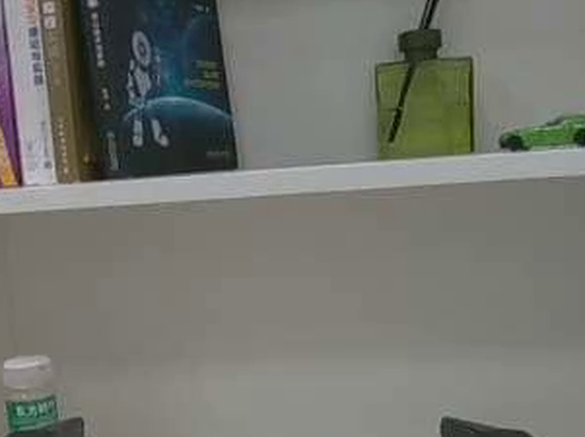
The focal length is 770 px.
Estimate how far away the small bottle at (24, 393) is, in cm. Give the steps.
Physical size ≈ 3.8 cm
Opposite edges: (6, 395), (54, 391)
Size in the image = sqrt((54 - 6)^2 + (395 - 391)^2) = 48 px
Depth = focal length * physical size / size in the image = 770 * 3.8 / 48 = 61.0 cm
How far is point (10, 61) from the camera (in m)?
0.620
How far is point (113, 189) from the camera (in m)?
0.556
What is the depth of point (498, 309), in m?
0.763
